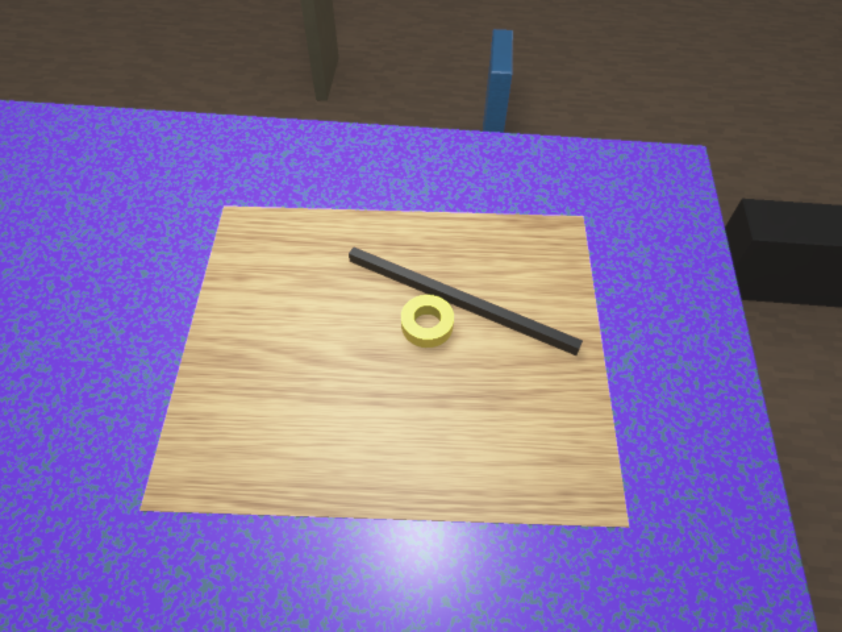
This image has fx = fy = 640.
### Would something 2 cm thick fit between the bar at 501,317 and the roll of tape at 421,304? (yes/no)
no

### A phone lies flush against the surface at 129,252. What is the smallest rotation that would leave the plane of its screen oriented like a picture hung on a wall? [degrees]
90°

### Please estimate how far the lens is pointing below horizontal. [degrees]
56°

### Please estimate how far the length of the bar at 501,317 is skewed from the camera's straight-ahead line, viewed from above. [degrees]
64°

